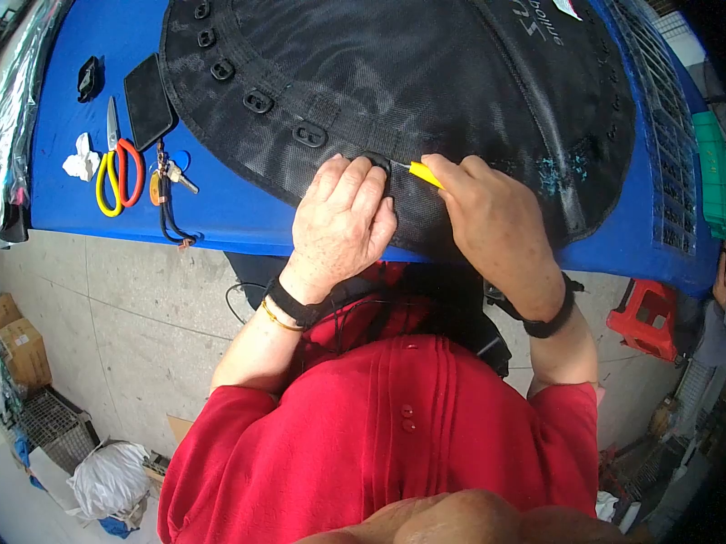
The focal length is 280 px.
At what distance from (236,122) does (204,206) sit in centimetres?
11.2

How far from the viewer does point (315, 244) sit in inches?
11.18

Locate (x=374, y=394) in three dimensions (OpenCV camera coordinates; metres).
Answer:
(0.011, 0.100, 0.213)

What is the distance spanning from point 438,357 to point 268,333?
0.19 metres

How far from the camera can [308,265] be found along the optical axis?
0.974 feet

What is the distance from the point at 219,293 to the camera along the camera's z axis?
1.06 meters

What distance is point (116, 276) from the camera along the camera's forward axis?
1.03 meters

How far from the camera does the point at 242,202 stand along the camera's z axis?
304 millimetres

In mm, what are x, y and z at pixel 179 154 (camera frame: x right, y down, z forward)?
(-236, -154, 282)

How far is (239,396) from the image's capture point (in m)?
0.29

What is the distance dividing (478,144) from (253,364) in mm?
384

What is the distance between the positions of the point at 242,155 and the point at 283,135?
53mm

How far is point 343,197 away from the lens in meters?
0.26

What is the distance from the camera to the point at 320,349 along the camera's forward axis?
0.40 m

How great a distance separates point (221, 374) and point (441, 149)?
39.6 centimetres

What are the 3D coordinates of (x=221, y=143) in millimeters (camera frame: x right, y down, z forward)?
(-162, -151, 269)

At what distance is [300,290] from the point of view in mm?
303

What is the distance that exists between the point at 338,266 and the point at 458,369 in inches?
6.34
